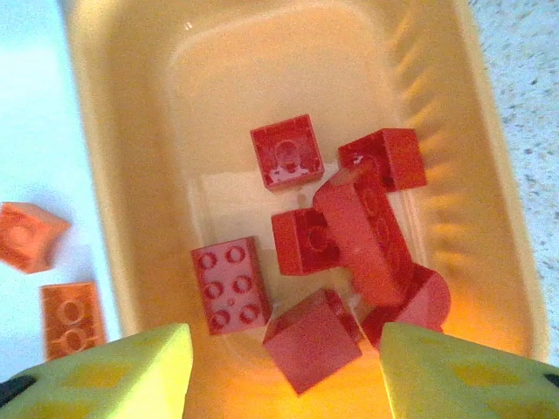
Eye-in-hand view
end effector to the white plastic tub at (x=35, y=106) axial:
151 mm
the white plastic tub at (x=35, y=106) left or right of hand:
left
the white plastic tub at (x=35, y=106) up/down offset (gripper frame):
39 mm up
